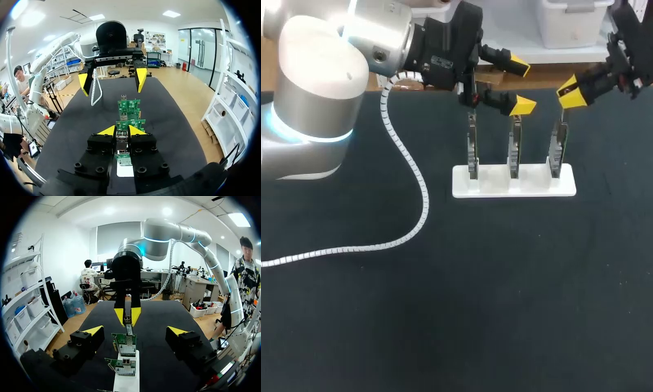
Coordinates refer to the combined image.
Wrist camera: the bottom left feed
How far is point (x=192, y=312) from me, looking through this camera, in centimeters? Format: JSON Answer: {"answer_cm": 158}
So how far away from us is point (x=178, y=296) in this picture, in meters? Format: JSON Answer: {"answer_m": 2.59}
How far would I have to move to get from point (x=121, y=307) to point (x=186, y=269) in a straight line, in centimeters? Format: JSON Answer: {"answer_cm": 214}
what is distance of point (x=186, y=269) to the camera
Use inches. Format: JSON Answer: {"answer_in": 70}
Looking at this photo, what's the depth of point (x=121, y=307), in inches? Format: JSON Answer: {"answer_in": 8}
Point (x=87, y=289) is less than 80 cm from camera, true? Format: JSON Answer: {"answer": false}
